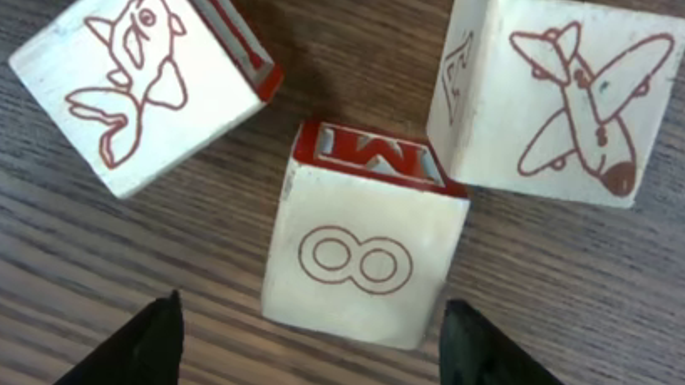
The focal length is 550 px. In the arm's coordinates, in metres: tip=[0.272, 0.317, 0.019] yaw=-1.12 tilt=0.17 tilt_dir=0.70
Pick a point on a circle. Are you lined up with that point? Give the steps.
Circle: pixel (327, 255)
Going straight down, the gripper lands at: (310, 325)
Gap right in the image ≈ 0.002 m
Gap up in the image ≈ 0.014 m
Image right, in the arm's axes = (cos(yaw), sin(yaw)) = (cos(-1.12), sin(-1.12)) = (0.436, -0.900)
Image up, in the arm's axes = (-sin(yaw), cos(yaw)) = (0.900, 0.436)
Move = gap right * image right + gap up * image up = 0.002 * (0.436, -0.900) + 0.014 * (0.900, 0.436) = (0.013, 0.004) m
Goal = tip + move = (0.272, 0.317) + (0.013, 0.004) = (0.285, 0.321) m
Length of the move = sqrt(0.013^2 + 0.004^2) = 0.014 m
Lined up (within 0.02 m)? 0.014 < 0.02, so yes
